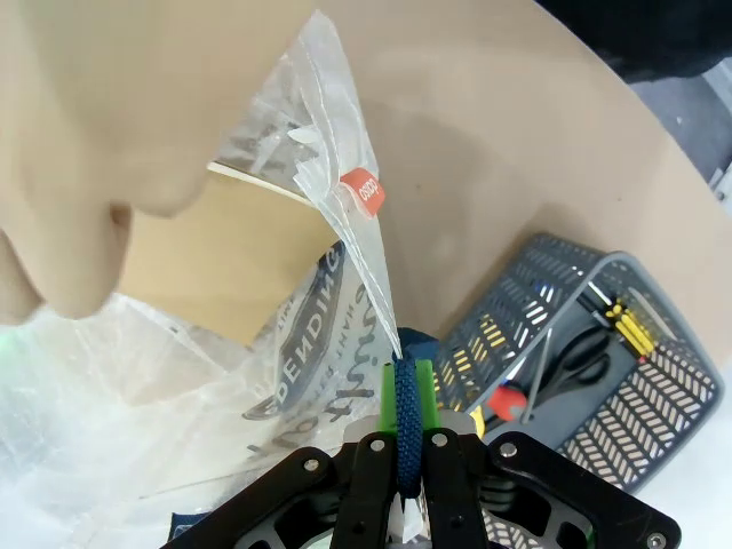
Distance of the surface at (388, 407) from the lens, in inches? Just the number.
4.5
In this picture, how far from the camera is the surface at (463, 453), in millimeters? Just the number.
94
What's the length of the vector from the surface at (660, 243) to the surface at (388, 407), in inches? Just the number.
14.7
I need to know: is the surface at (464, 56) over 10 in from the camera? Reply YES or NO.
YES
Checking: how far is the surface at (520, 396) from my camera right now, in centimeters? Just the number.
37.5
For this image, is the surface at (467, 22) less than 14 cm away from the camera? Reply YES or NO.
NO
